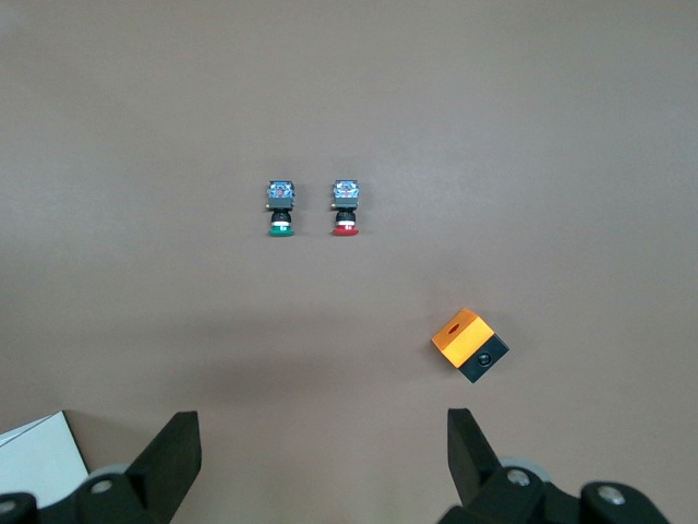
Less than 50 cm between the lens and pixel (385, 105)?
No
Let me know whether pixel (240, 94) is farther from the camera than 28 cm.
Yes
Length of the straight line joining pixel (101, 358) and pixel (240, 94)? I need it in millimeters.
Around 464 mm, point to point.
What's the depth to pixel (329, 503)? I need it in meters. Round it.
The camera is 0.68 m from pixel (329, 503).
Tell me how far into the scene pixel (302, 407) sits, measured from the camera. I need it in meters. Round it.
It's about 0.66 m away.
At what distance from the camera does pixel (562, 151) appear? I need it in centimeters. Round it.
I'd estimate 64 cm.
